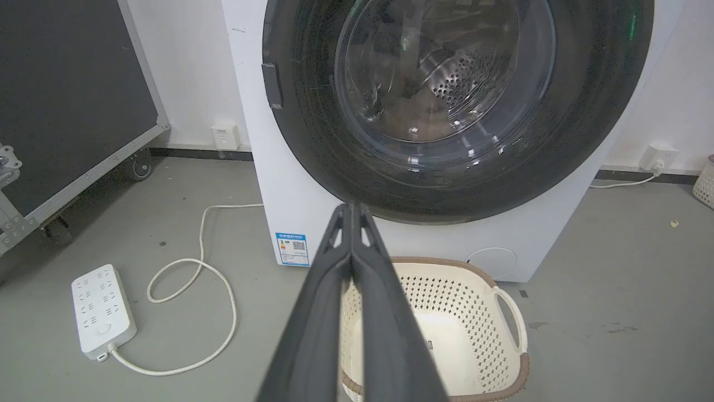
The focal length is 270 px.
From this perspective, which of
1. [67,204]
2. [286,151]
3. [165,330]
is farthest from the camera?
[67,204]

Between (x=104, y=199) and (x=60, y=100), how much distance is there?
1.380ft

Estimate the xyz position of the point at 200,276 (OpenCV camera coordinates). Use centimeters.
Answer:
(-40.3, 21.2, 69.8)

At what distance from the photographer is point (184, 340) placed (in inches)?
22.33

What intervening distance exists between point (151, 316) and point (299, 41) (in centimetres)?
67.4

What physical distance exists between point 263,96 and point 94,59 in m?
0.757

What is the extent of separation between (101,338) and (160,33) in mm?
946

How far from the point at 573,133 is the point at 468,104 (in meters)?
0.156

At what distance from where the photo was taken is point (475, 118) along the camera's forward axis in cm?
46.1

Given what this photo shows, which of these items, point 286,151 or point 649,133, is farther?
point 649,133

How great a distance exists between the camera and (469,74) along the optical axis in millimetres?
428

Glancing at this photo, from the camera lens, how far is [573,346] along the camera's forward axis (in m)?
0.559

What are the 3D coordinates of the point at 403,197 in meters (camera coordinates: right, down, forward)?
(0.082, 0.006, 0.483)

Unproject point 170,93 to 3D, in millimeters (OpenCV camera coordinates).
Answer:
(-723, -393, 1037)

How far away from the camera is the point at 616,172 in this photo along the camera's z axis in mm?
1036

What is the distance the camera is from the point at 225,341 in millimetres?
563

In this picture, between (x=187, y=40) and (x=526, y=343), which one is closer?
(x=526, y=343)

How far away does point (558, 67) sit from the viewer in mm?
353

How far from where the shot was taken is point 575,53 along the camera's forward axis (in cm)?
33.6

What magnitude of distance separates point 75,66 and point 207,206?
1.739 feet

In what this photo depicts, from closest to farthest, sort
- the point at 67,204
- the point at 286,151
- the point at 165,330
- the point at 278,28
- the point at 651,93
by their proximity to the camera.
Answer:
the point at 278,28
the point at 286,151
the point at 165,330
the point at 67,204
the point at 651,93

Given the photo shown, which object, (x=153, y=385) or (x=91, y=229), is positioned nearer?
(x=153, y=385)

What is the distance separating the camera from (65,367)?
0.511 m
